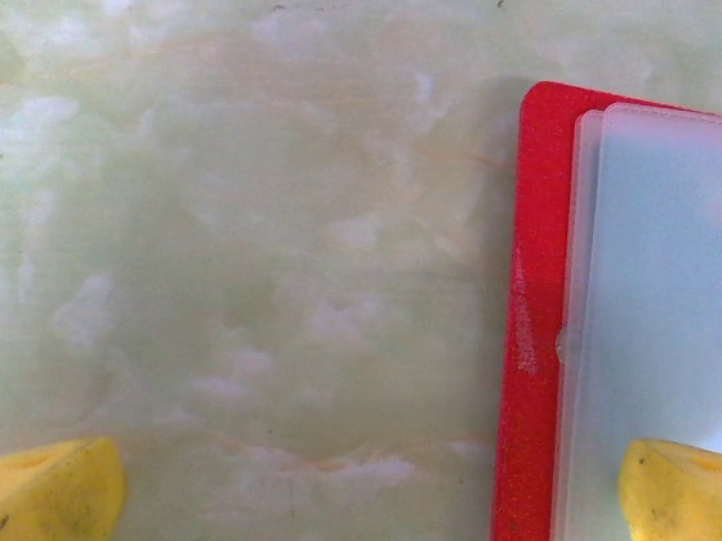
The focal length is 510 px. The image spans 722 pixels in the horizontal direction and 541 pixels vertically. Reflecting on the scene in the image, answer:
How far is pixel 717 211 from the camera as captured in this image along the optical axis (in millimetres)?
109

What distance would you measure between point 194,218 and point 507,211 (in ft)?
0.218

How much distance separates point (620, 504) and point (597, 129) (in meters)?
0.079

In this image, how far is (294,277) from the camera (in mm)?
104

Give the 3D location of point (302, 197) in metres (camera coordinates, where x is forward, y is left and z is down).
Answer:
(0.106, 0.012, -0.015)

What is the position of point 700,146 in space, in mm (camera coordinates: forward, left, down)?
(111, -75, -27)

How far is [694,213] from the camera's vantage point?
0.357 feet

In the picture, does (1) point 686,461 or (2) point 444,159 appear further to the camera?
(2) point 444,159

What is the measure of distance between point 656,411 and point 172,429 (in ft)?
0.322

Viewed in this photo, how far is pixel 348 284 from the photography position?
0.105 m

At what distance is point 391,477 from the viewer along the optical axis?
10.0 centimetres

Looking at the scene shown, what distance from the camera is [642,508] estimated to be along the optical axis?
87 mm

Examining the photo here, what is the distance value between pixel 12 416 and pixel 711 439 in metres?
0.139

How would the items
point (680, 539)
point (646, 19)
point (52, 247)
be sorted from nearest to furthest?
point (680, 539) → point (52, 247) → point (646, 19)

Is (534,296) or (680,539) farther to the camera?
(534,296)

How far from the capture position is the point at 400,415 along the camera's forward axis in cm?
10.2

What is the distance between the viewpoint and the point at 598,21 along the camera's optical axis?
4.74 inches

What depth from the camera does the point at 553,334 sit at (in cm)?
10.5

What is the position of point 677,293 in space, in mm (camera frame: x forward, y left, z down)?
(107, -67, 5)

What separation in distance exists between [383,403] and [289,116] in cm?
6.3

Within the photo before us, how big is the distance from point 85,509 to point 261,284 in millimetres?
50

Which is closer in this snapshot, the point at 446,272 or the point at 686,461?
the point at 686,461

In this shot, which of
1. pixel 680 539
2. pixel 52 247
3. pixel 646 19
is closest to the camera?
pixel 680 539
